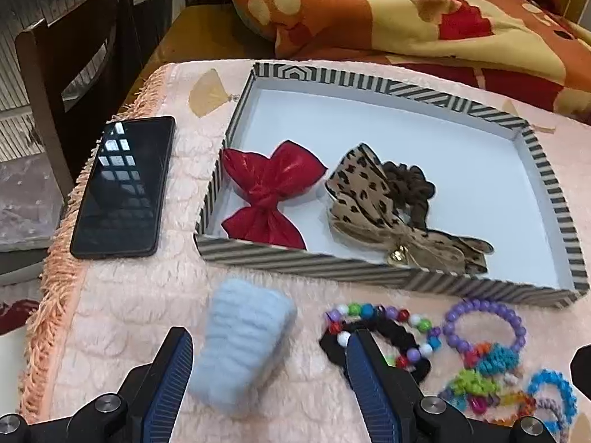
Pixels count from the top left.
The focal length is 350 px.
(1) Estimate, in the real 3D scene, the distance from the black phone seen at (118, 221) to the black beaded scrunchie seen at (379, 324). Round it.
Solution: Close to 21 cm.
